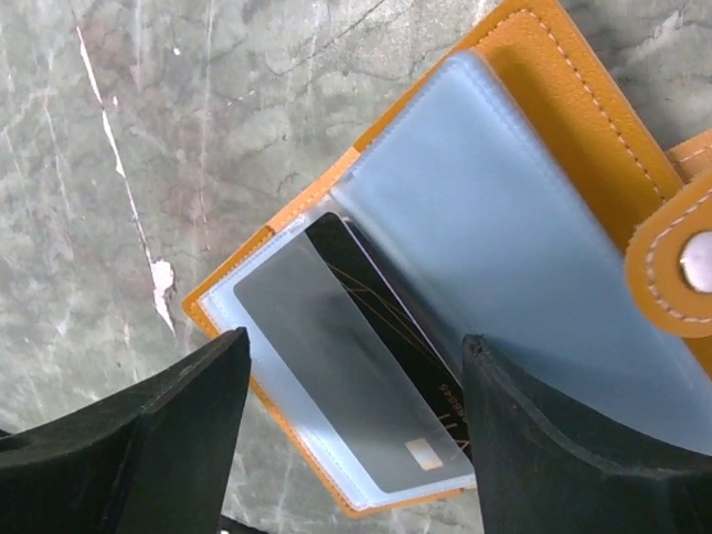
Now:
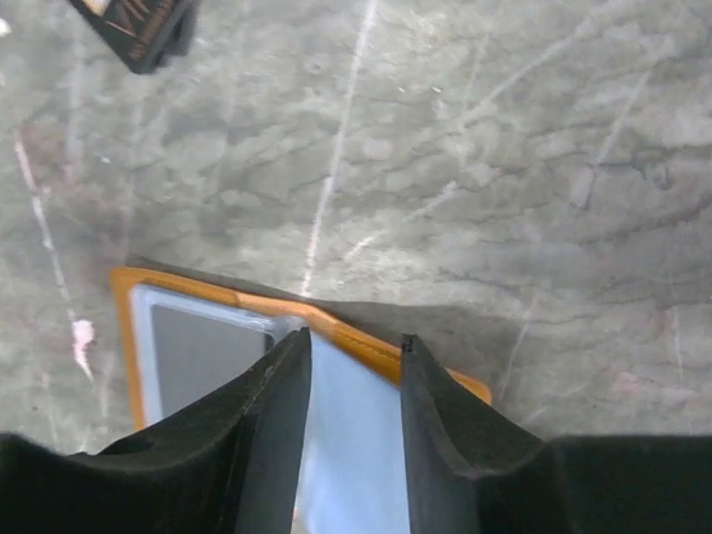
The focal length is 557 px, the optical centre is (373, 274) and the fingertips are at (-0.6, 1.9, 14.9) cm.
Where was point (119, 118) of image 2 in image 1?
out of view
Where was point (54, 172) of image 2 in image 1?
[121, 76]
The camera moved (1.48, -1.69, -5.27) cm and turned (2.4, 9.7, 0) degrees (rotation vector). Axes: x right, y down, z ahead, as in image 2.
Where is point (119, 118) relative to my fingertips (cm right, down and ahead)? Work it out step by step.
Same point in image 1: out of view, so can't triangulate
Estimated depth ≈ 20.1 cm
Right of the camera = (x − centre x) × depth ÷ focal length = (119 − 373) × 20.1 ÷ 557 = -9.2 cm
Down from the camera = (y − centre y) × depth ÷ focal length = (118 − 274) × 20.1 ÷ 557 = -5.6 cm
Offset = (right, down, depth) − fingertips = (-9.2, -5.6, 20.1) − (-0.6, 1.9, 14.9) = (-8.6, -7.5, 5.2) cm
Between the fingers? no
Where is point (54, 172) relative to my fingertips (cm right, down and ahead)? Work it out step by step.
Same point in image 1: (121, 76)
Lens distortion: small
Without the rotation = (121, 76) rotated by (-2.4, -9.7, 0) degrees = (2, 84)
Parallax in y = 84 − 172 = -88 px
Pixels from centre = 84 − 274 = -190 px
Depth = (focal length × move down − pixels from centre × move ahead) ÷ parallax = (557 × (-1.69) − (-190) × (-5.27)) ÷ (-88) = (-941.33 − 1001.3) ÷ (-88) = -1942.63 ÷ (-88) = 22.1 cm
Right of the camera = (x − centre x) × depth ÷ focal length = (54 − 373) × 22.1 ÷ 557 = -12.7 cm
Down from the camera = (y − centre y) × depth ÷ focal length = (172 − 274) × 22.1 ÷ 557 = -4.0 cm
Offset = (right, down, depth) − fingertips = (-12.7, -4.0, 22.1) − (-0.6, 1.9, 14.9) = (-12.1, -5.9, 7.2) cm
Between the fingers? no
